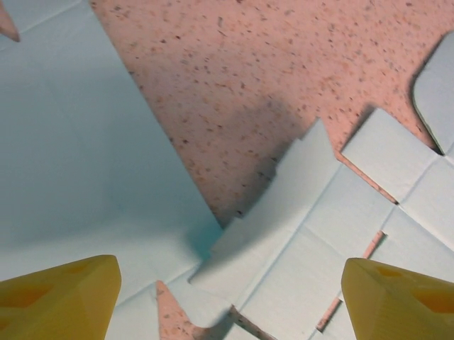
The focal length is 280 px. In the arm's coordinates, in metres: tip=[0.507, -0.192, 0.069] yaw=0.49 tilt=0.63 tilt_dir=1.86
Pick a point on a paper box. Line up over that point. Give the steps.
Paper box: pixel (319, 241)
Where the gripper would land: (218, 252)
Error right in the image ≈ 0.057 m
Error up in the image ≈ 0.003 m
Image right, in the arm's axes = (cos(yaw), sin(yaw)) = (cos(0.49), sin(0.49)) = (0.882, 0.471)
Image up, in the arm's axes = (-sin(yaw), cos(yaw)) = (-0.471, 0.882)
Move = error right · image right + error up · image up = 0.057 · (0.882, 0.471) + 0.003 · (-0.471, 0.882) = (0.049, 0.029) m
Goal = tip + move = (0.507, -0.192) + (0.049, 0.029) = (0.556, -0.163) m
Length of the move = √(0.049² + 0.029²) = 0.057 m
Lined up already (within 0.02 m)? 0.057 ≥ 0.02, so no
